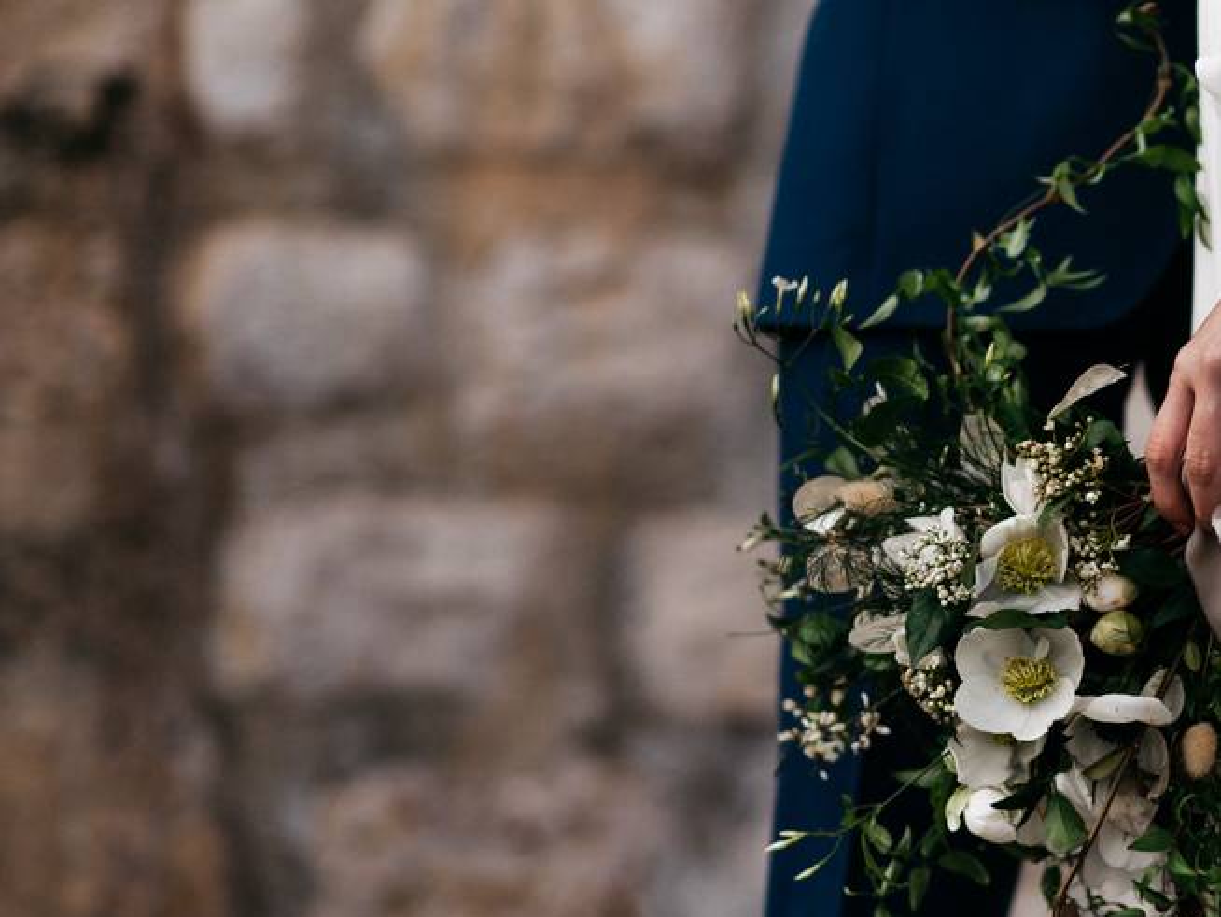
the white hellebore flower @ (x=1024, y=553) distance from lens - 5 ft
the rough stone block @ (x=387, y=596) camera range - 8 ft
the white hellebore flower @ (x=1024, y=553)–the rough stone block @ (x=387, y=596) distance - 3 ft
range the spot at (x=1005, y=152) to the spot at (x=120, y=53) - 3 ft
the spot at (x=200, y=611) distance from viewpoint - 8 ft
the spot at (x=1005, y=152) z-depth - 6 ft
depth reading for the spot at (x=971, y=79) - 6 ft
